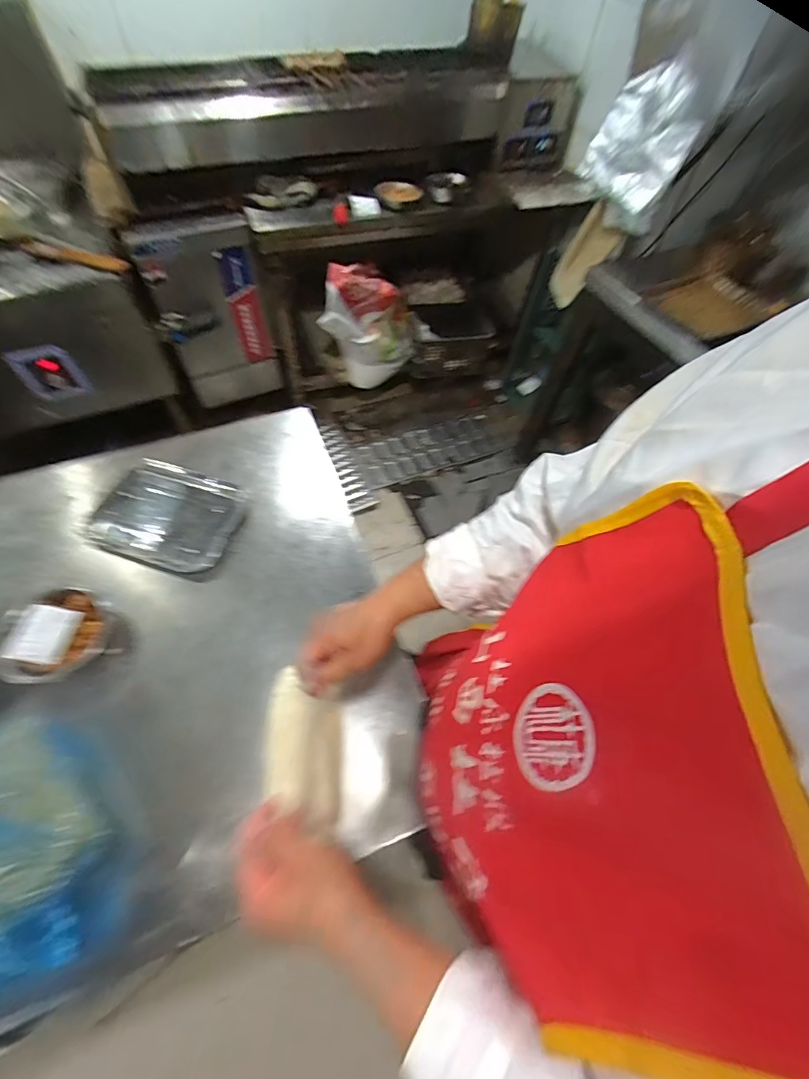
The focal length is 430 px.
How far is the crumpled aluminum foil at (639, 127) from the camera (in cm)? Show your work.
Edges: (685, 57), (603, 197)
Real span ≈ 41.1 cm
Span in the image = √((685 − 603)² + (197 − 57)²) = 162 px
Distance = focal length × real span ÷ span in the image = 430 × 41.1 ÷ 162 = 109.1 cm
